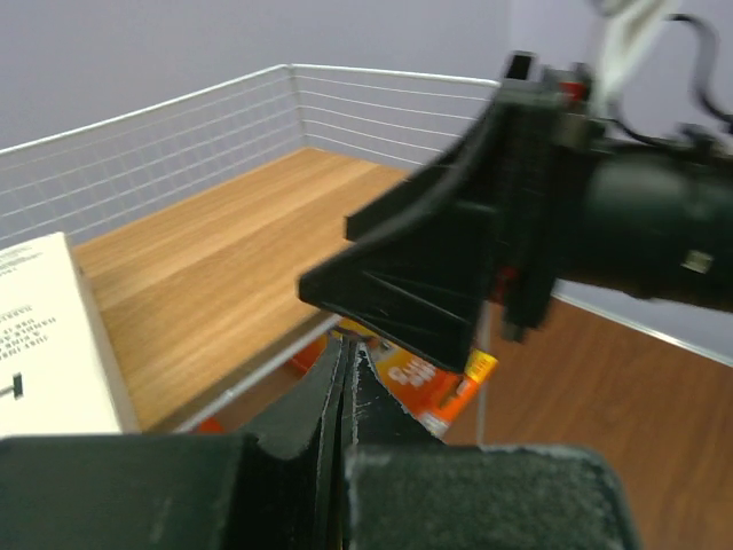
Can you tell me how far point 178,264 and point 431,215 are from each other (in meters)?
0.176

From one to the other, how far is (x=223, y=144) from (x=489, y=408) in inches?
19.71

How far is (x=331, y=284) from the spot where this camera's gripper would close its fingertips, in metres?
0.042

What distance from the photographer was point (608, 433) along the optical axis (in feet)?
1.935

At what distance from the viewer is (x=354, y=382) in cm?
10.5

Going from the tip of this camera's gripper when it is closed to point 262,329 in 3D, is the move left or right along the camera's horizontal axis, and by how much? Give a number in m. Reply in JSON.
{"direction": "left", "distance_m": 0.043}

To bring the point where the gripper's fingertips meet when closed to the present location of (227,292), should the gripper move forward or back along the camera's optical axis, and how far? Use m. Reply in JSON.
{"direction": "forward", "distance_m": 0.082}

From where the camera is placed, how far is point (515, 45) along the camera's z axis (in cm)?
70.3

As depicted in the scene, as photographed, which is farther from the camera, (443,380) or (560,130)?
(443,380)

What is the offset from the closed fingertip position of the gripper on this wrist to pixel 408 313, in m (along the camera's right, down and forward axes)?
(0.022, -0.011, 0.026)

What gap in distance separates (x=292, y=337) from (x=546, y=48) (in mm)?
671

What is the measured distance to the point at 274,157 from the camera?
0.386 meters

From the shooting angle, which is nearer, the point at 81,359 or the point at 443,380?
the point at 81,359

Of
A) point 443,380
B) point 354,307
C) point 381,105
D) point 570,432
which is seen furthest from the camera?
point 570,432

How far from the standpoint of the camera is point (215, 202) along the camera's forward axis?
1.068 feet

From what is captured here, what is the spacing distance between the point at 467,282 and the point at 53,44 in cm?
35.4

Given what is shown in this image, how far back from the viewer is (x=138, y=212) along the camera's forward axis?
1.045 feet

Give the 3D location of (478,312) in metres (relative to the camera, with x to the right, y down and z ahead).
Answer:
(0.036, 0.012, 0.154)

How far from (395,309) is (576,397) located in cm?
56.6

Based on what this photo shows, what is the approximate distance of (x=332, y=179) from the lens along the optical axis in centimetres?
33.5

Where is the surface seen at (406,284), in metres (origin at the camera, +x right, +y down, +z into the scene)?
(0.012, 0.002, 0.168)

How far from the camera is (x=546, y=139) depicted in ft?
0.384

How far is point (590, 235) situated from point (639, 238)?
0.015 meters

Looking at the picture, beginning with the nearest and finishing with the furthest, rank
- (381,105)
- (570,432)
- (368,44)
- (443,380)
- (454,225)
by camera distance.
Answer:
(454,225) < (381,105) < (443,380) < (368,44) < (570,432)

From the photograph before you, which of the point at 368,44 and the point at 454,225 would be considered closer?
the point at 454,225

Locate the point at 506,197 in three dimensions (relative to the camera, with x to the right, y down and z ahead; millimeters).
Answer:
(38, -23, 129)

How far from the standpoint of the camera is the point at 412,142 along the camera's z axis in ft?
1.051
